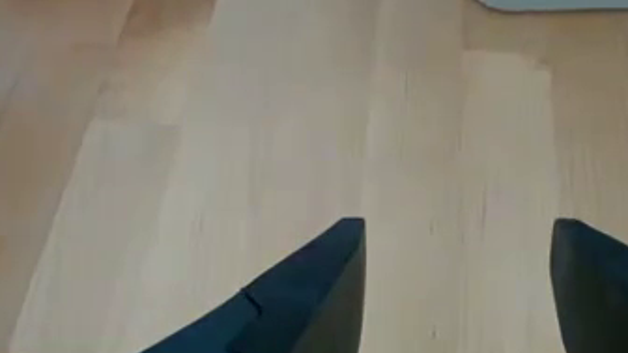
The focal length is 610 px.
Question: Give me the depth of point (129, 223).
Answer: 293 millimetres

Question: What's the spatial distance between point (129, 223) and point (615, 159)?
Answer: 232 millimetres

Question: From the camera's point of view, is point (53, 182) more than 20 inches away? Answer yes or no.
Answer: no

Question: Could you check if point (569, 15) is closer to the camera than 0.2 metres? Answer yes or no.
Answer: no

